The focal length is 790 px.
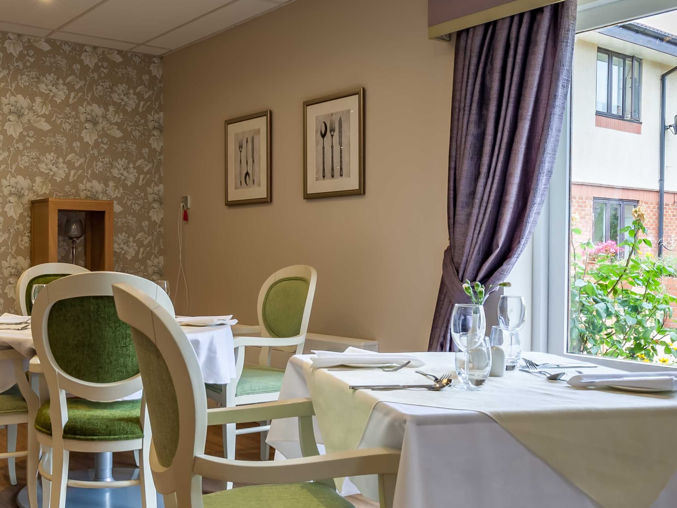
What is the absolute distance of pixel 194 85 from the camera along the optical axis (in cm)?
554

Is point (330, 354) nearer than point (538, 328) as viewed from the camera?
Yes

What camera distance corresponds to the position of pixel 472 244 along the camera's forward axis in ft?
11.8

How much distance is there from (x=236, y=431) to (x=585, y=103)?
210 centimetres

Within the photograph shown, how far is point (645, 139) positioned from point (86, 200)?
11.3 ft

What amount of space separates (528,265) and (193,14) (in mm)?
2551

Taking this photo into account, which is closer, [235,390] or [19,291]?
[235,390]

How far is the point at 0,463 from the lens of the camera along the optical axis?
12.6ft

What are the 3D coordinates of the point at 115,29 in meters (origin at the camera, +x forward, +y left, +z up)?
(5.05, 1.49, 1.49)

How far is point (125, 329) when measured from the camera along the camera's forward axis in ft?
8.91

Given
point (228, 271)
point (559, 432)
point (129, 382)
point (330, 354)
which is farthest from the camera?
point (228, 271)

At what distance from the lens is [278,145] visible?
486 cm

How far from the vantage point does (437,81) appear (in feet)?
12.6

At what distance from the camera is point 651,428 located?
167 centimetres

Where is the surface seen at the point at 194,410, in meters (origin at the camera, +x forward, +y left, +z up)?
(1.52, 0.28, -0.30)

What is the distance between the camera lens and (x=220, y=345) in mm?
3095

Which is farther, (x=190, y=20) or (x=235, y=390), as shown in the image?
(x=190, y=20)

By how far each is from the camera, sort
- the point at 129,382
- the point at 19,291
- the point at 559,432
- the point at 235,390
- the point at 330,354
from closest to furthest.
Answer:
the point at 559,432, the point at 330,354, the point at 129,382, the point at 235,390, the point at 19,291

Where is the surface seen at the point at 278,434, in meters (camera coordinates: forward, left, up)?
(2.22, 0.18, -0.50)

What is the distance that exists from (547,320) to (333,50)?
73.2 inches

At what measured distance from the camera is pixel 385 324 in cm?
417

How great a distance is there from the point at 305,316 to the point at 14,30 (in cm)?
287

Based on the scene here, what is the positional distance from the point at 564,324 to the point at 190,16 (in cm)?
287
